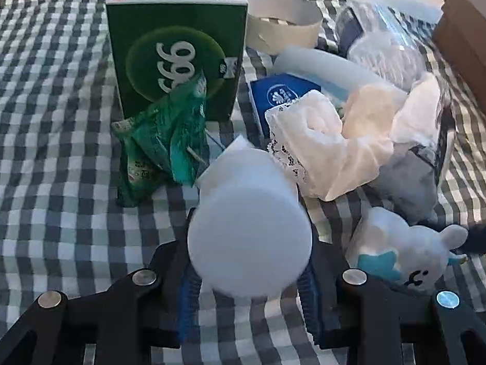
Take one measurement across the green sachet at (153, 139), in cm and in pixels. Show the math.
Real span ≈ 4.6 cm
Edge pixels: (121, 143), (205, 135)
Apparent span = √((205 − 121)² + (143 − 135)²) = 84 px
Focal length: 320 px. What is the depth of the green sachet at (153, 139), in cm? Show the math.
Depth = focal length × real span / apparent span = 320 × 4.6 / 84 = 17.5 cm
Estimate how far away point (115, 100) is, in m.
0.214
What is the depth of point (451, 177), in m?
0.224
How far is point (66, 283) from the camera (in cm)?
13.7
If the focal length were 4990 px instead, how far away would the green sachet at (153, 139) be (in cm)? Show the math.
Depth = focal length × real span / apparent span = 4990 × 4.6 / 84 = 273.3 cm
